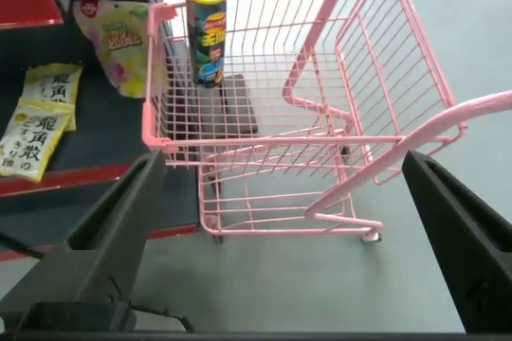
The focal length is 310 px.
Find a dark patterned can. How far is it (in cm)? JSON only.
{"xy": [206, 19], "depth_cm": 48.9}
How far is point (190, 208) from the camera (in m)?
1.02
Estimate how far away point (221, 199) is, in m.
1.11
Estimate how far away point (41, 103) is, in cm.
70.3
